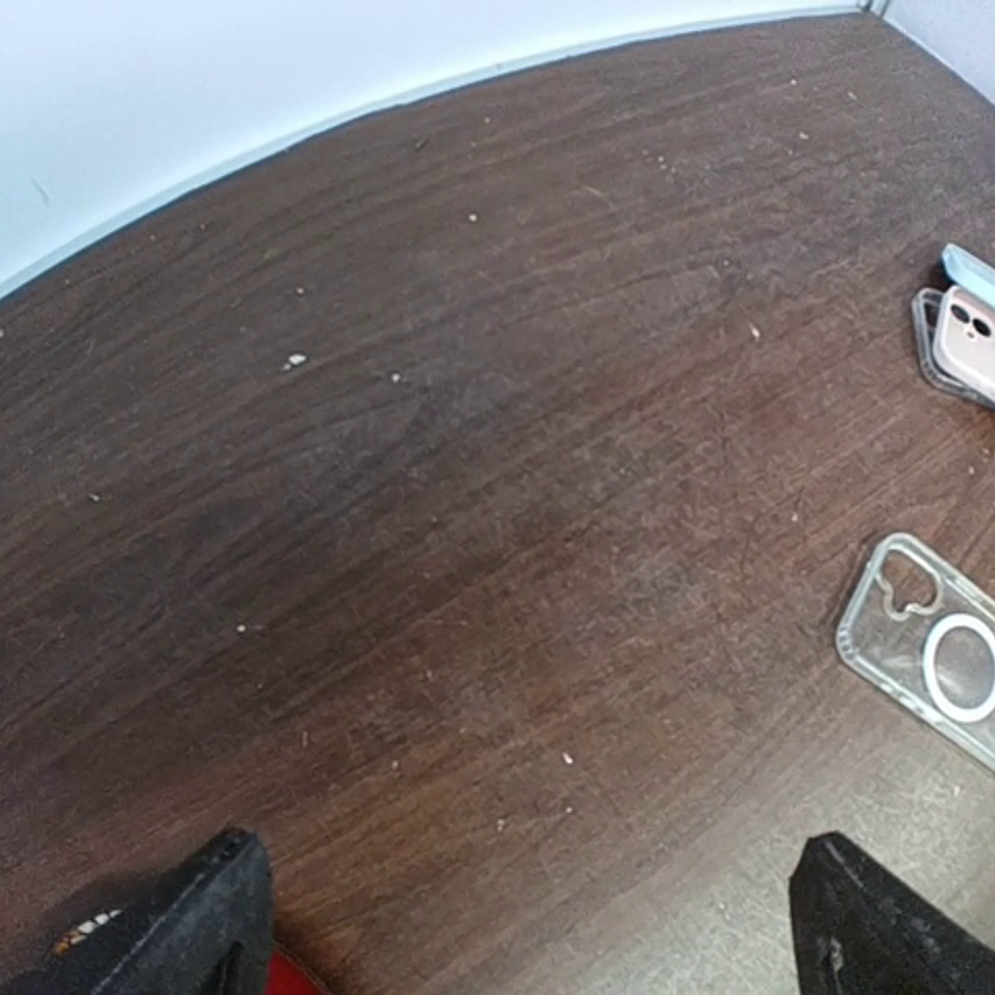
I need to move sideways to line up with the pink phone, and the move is 28 centimetres to the right.
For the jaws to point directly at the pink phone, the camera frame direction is up.
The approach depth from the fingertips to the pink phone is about 31 centimetres.
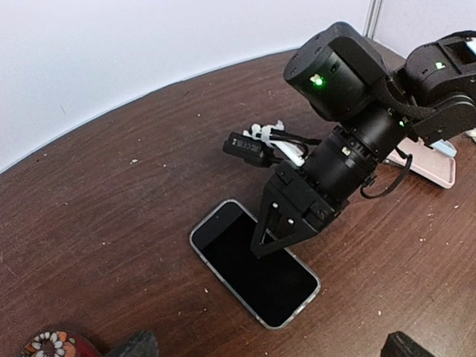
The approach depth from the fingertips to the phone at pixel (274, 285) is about 17 centimetres.
